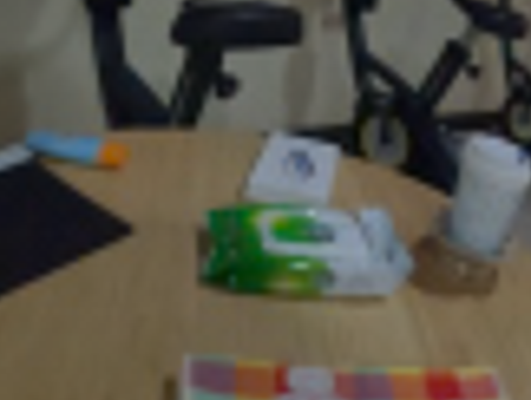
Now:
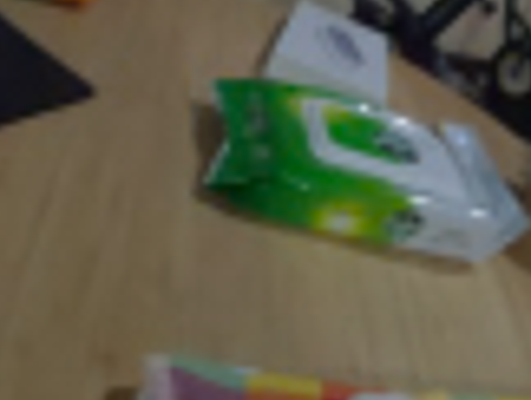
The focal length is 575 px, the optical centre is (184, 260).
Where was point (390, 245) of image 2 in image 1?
[320, 293]
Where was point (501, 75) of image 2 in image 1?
[512, 123]
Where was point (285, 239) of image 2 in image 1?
[251, 299]
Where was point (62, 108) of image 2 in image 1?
[117, 240]
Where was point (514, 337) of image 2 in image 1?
[412, 336]
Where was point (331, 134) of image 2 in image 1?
[274, 235]
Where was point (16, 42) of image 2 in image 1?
[81, 202]
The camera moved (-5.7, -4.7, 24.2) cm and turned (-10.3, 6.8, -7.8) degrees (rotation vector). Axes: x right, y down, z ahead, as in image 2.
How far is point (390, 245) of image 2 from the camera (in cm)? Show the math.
Match in image 1: (320, 293)
Lens distortion: too large to triangulate
Depth ≈ 34.2 cm
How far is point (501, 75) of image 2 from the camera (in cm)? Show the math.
Match in image 1: (512, 123)
Lens distortion: too large to triangulate
Depth ≈ 271.4 cm
